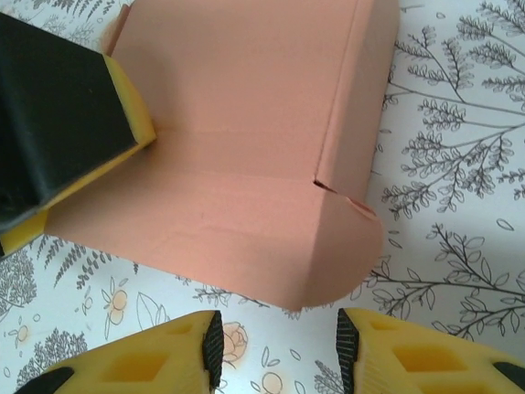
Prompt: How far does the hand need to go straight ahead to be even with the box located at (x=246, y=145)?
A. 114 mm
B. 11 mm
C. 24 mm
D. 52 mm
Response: D.

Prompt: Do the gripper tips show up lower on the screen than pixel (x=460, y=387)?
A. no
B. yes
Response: A.

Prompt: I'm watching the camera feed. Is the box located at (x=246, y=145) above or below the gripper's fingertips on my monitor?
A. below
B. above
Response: B.

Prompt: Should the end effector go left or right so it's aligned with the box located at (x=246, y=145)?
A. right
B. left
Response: B.

